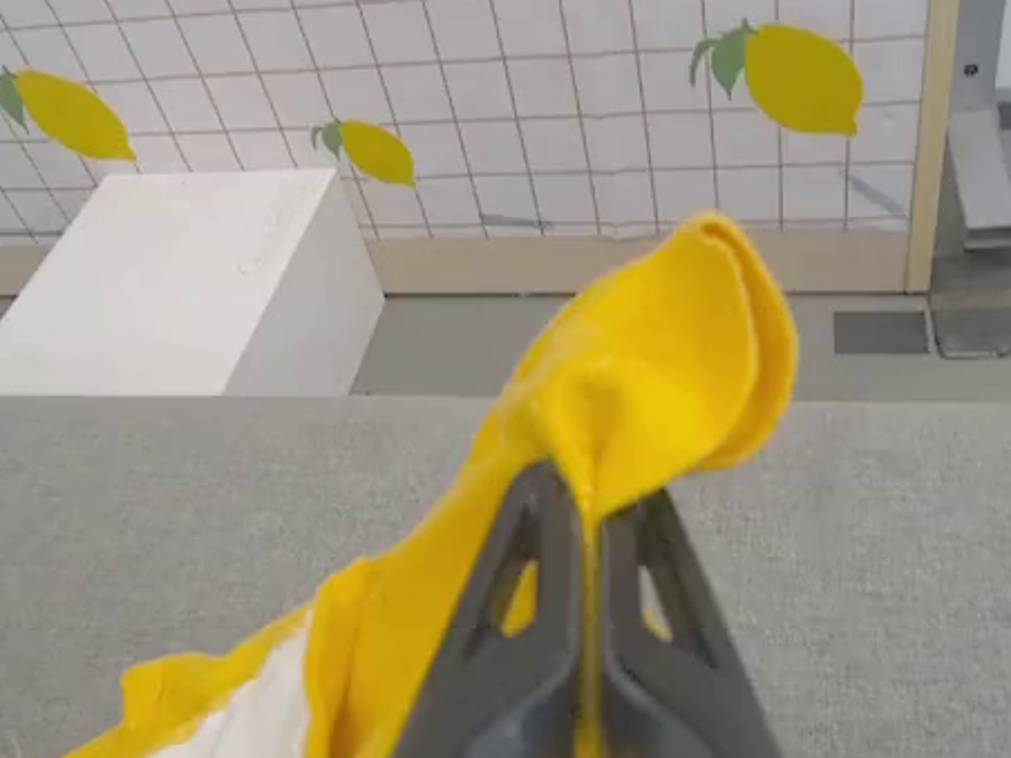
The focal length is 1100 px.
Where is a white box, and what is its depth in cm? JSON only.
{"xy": [204, 287], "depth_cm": 80.5}
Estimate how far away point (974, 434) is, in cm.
33.5
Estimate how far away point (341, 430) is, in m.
0.381
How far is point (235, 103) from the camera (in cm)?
85.9
